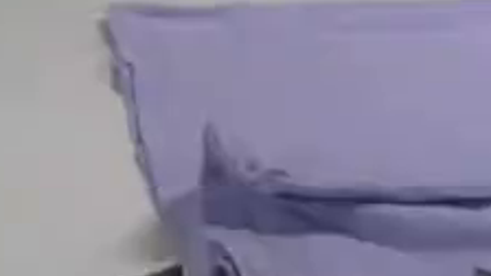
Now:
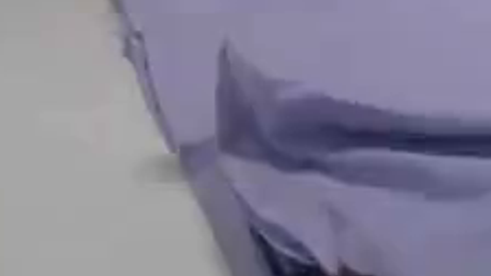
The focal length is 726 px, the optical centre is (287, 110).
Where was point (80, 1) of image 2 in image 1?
[67, 34]
